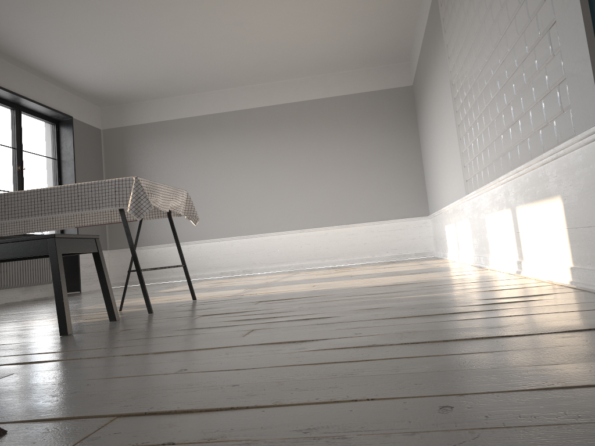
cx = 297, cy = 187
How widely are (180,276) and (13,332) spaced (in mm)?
5546

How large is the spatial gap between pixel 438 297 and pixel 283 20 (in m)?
4.63

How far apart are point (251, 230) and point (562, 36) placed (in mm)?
6427

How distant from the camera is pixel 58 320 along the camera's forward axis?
2270 millimetres

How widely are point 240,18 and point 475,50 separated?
328 cm

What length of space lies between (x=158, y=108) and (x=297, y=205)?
284 cm

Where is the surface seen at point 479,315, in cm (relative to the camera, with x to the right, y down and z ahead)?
(59, 41, 167)

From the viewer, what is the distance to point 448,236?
233 inches

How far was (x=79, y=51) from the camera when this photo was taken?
6.41 meters

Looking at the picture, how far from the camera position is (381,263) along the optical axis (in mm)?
6909

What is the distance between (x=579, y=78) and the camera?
190 centimetres

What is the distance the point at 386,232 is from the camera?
7.73 meters

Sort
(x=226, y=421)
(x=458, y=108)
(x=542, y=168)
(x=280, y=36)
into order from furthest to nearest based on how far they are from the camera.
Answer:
(x=280, y=36) > (x=458, y=108) > (x=542, y=168) > (x=226, y=421)

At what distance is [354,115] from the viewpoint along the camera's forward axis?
8.01m

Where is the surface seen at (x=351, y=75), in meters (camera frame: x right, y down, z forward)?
(0.85, -1.76, 8.08)

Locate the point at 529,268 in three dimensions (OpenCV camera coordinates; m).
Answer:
(1.28, 0.45, 2.84)

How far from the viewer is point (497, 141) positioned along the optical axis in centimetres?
317

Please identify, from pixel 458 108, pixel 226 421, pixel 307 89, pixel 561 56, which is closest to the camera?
pixel 226 421

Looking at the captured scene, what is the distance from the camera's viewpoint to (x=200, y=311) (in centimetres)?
275

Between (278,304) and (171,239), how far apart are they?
230 inches

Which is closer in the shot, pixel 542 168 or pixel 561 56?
pixel 561 56

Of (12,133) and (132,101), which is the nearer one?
(12,133)

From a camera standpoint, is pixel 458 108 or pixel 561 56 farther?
pixel 458 108
